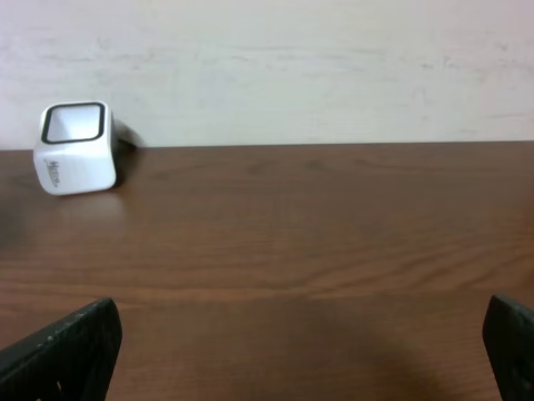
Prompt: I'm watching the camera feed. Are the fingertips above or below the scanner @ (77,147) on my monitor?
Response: below

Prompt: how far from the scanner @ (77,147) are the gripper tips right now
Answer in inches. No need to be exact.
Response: 17 inches

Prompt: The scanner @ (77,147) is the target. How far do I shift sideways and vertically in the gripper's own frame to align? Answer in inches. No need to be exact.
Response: 11 inches left / 2 inches down

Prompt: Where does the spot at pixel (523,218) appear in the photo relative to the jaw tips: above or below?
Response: above

